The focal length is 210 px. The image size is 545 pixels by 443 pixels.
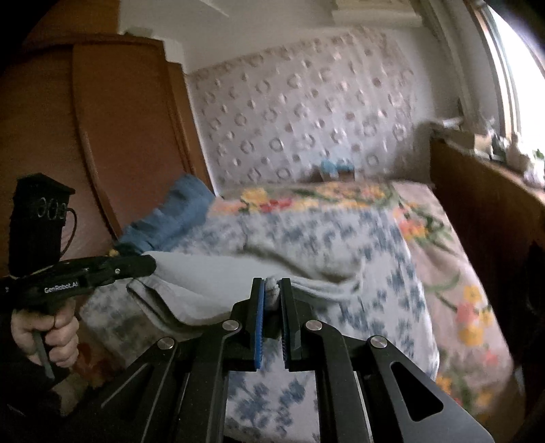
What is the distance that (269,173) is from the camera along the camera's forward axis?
7.277 ft

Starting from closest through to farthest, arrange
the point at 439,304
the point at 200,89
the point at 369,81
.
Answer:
the point at 439,304 < the point at 369,81 < the point at 200,89

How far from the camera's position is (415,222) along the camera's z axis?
0.83 metres

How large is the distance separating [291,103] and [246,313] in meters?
2.14

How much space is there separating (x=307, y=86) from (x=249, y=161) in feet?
3.36

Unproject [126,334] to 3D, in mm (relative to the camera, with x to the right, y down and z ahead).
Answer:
(-275, 191, 304)

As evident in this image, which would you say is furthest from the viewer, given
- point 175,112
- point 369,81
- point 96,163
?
point 369,81

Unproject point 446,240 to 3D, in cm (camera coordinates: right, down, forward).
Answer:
(75.8, 2.4, 67.2)

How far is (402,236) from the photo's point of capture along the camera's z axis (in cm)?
41.0

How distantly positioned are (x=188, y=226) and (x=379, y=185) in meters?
1.25

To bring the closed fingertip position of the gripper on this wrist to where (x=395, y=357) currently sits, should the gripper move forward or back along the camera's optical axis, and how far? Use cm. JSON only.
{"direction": "back", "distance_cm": 7.0}

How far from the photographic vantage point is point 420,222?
0.83 metres

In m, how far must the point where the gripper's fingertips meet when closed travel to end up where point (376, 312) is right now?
0.23

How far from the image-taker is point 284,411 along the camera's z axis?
180 mm

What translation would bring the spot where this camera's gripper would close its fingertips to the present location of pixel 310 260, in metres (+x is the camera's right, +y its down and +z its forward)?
(0.077, 0.013, 0.271)

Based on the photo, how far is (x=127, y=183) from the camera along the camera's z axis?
92.0 centimetres

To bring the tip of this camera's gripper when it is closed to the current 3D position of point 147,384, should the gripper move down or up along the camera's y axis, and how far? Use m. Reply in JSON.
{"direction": "down", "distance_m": 0.019}

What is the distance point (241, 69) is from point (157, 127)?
1.26m

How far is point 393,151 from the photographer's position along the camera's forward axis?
1.69 meters

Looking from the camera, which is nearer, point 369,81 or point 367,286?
point 367,286

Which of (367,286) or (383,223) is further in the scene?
(383,223)

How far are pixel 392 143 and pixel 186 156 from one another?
1.83 meters

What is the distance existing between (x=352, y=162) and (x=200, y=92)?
1836mm

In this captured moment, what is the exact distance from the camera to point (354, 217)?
1.685 feet

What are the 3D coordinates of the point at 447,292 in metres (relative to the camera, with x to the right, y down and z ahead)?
(0.567, 0.183, 0.478)

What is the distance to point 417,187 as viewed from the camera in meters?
1.14

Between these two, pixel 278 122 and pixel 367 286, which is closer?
pixel 367 286
